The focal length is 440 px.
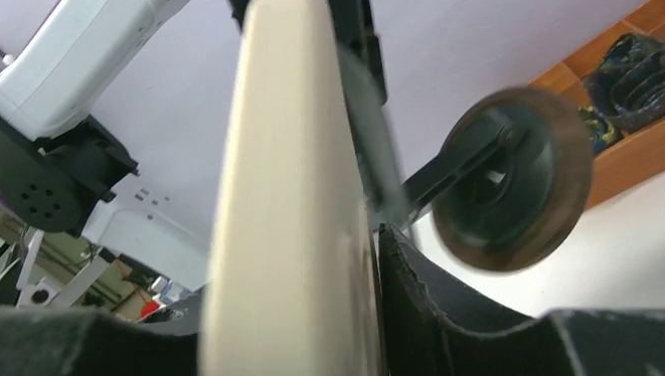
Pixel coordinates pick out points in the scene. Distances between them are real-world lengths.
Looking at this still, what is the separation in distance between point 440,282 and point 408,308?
16 mm

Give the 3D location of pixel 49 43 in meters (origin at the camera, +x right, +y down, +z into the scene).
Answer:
(-0.208, -0.106, 0.320)

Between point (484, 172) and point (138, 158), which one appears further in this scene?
point (138, 158)

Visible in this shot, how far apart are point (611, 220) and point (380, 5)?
1.320ft

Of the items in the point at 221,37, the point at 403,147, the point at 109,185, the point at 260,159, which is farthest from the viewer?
the point at 403,147

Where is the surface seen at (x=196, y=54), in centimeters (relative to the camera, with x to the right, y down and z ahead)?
(-20.5, -20.1, 65.6)

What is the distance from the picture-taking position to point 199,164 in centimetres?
73.9

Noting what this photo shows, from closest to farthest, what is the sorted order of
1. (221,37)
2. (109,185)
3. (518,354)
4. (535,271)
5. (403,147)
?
(518,354) → (109,185) → (535,271) → (221,37) → (403,147)

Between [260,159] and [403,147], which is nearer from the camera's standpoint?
[260,159]

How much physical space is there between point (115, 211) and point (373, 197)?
0.889 feet

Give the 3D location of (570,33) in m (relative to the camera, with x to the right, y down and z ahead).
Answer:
(0.336, -0.217, 0.599)

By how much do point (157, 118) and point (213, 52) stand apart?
5.91 inches

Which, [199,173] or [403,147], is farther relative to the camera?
[199,173]

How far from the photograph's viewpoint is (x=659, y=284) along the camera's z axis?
0.328 m

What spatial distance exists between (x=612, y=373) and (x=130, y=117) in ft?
2.551

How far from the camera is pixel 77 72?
329 millimetres

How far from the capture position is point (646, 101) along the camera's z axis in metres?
0.431

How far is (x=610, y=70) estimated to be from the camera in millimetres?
440

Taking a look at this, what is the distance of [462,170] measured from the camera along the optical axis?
7.69 inches

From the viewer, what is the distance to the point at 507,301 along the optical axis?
1.407 feet

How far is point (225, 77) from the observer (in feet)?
2.192

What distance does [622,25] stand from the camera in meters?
0.549

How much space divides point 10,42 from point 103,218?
49.1 centimetres
